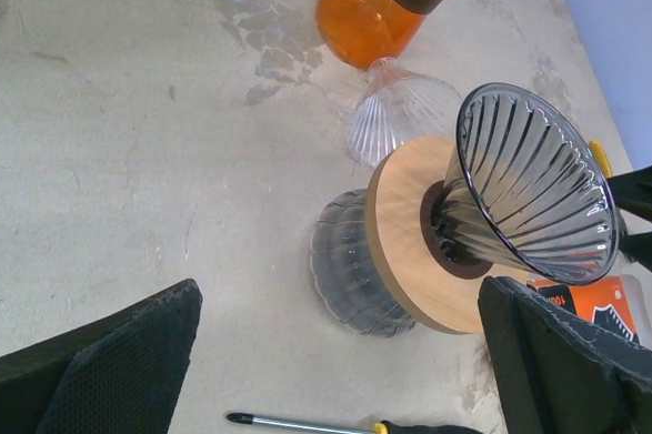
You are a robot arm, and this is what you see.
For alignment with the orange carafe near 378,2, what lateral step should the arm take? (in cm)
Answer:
Right 1.2 centimeters
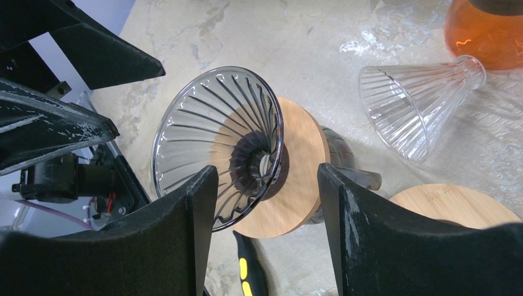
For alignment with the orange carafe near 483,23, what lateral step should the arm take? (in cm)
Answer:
Right 15.6 centimeters
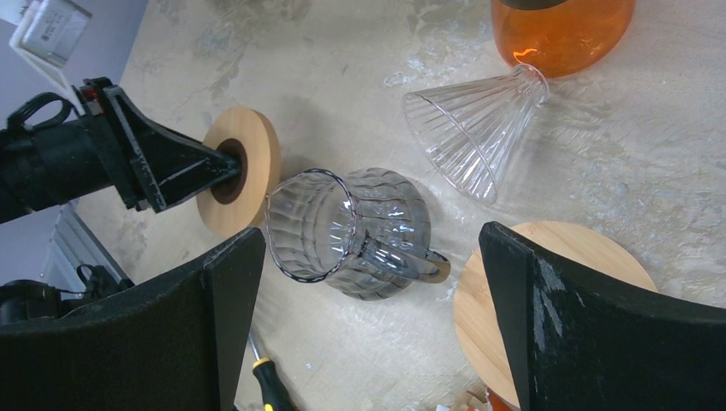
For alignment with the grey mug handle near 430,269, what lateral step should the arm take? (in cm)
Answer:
Right 3.9 centimeters
